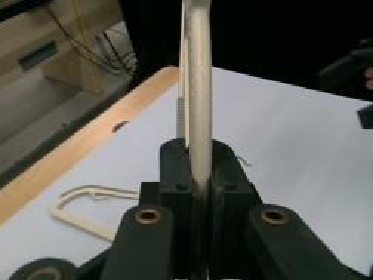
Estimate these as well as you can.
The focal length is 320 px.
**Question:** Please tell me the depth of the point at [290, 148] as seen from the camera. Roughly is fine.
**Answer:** About 20 inches

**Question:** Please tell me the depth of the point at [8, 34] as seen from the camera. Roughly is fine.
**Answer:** About 53 inches

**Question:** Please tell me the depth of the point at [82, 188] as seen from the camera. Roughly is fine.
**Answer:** About 19 inches

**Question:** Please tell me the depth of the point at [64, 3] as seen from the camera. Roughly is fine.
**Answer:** About 60 inches

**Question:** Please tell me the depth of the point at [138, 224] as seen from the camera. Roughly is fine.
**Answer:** About 3 inches

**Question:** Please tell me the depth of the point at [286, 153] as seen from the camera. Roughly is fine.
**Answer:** About 20 inches

